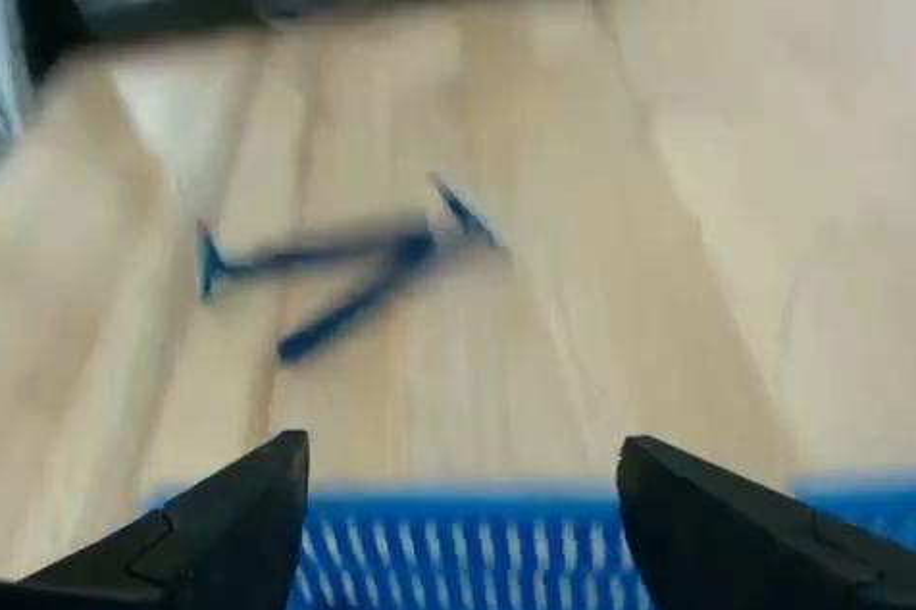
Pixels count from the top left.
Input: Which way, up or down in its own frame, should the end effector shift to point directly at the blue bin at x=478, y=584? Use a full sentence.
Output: In the gripper's frame, the vertical direction toward the blue bin at x=478, y=584 is down.
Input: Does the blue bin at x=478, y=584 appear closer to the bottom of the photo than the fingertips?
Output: Yes.
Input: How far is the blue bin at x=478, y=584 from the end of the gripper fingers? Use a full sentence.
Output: The gap from the gripper tips to the blue bin at x=478, y=584 is around 8.4 centimetres.
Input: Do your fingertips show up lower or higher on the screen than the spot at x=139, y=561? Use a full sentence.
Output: The fingertips are higher in the photo.
